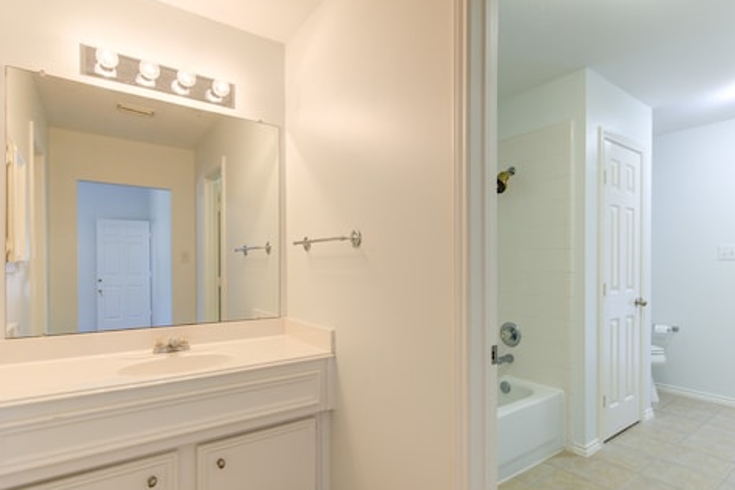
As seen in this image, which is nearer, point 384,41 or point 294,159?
point 384,41

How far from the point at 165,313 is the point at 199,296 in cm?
17

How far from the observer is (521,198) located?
9.29 feet

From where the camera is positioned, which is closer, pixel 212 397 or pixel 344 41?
pixel 212 397

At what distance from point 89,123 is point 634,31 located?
270cm

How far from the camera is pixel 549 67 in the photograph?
2.52m

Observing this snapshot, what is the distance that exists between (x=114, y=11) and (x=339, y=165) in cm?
122

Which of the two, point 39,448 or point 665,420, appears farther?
point 665,420

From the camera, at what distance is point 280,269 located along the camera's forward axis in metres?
2.23

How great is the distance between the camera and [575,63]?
2453 mm

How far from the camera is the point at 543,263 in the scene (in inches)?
105

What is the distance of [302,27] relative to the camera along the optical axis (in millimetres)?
2147

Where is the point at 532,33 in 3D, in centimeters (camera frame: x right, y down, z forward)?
(87, -110, 217)

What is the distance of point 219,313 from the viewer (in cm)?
208

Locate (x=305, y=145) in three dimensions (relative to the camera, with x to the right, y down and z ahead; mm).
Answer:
(-310, -493, 2076)

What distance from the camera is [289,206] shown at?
2205 mm

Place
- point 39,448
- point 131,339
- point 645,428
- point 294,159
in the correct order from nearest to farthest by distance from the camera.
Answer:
1. point 39,448
2. point 131,339
3. point 294,159
4. point 645,428

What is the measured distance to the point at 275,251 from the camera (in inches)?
87.3

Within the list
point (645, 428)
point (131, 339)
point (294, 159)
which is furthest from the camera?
point (645, 428)

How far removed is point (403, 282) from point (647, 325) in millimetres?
2503

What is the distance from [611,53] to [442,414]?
2.28 m

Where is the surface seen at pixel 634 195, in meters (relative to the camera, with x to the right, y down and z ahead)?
(1.91, -0.35, 2.87)

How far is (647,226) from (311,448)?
2796mm
